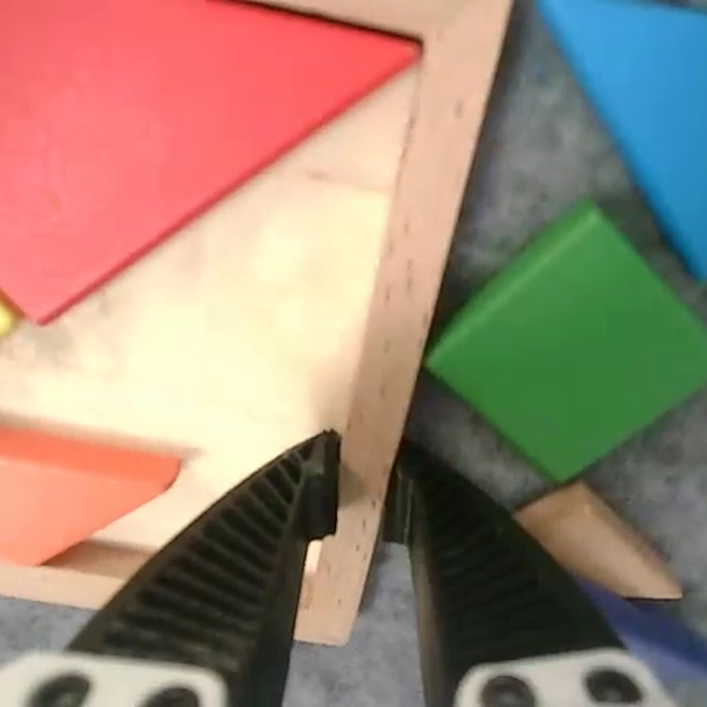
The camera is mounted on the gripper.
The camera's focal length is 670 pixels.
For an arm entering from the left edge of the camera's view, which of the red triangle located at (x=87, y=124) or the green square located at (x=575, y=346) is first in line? The red triangle
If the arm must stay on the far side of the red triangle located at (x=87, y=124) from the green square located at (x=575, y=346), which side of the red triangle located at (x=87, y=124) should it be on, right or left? Left
